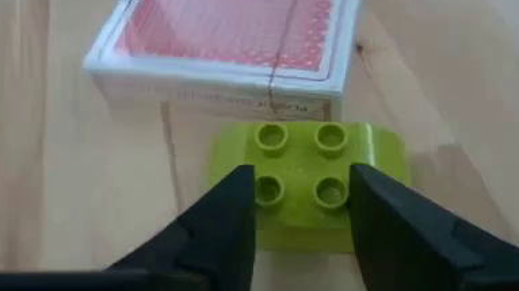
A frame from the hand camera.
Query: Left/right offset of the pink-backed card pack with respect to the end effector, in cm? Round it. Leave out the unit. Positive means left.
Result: +2
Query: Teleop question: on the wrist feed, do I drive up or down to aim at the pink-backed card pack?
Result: up
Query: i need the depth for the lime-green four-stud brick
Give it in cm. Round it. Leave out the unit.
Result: 11
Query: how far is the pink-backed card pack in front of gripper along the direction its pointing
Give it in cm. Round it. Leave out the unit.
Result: 6
